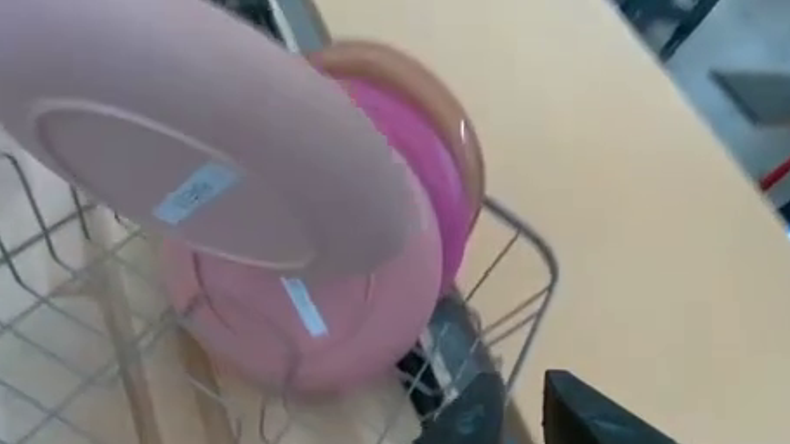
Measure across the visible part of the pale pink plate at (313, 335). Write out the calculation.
True span ~ 17.2 cm
Opposite edges: (191, 330), (439, 269)
Apparent span = sqrt((439 - 191)**2 + (330 - 269)**2) = 255 px
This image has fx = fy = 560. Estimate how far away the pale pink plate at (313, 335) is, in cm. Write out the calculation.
Depth = focal length * true span / apparent span = 560 * 17.2 / 255 = 37.8 cm
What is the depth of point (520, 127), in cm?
81.8
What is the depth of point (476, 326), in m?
0.537
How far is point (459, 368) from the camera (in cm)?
49.9
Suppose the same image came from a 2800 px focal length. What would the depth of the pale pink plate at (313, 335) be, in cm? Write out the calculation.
Depth = focal length * true span / apparent span = 2800 * 17.2 / 255 = 188.9 cm
